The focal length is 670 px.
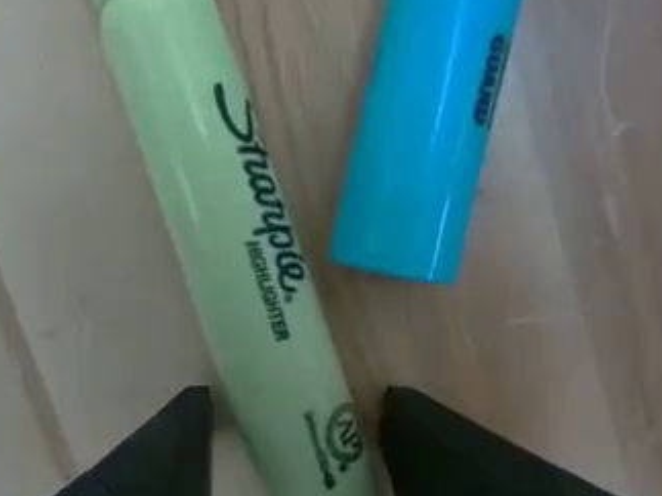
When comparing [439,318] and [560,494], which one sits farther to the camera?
[439,318]

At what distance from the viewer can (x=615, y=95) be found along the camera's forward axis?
9.6 centimetres

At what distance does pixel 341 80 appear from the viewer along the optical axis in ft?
0.307

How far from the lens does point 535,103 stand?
9.5cm

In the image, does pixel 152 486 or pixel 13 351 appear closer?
pixel 152 486

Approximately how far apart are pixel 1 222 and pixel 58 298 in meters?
0.014

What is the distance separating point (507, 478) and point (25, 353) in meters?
0.070

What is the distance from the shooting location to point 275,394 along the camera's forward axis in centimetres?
8.6

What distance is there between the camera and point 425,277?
86 mm

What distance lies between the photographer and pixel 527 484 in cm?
7.2

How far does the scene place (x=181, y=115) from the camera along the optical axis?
8.2 cm

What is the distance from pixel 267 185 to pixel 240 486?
4.7cm

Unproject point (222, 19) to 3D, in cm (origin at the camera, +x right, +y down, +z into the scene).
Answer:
(-1.5, -3.1, 9.2)

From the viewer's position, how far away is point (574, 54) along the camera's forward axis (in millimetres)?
95

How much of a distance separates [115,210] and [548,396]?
68 mm

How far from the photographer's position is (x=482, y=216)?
9.7cm

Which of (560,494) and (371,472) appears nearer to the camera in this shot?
(560,494)

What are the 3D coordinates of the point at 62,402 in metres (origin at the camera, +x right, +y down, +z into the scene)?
(-0.041, 0.024, 0.097)

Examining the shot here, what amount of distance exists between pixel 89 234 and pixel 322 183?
3.5 centimetres

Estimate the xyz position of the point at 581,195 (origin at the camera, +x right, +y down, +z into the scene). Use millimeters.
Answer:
(34, -7, 97)

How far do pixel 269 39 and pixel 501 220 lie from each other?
4.0cm
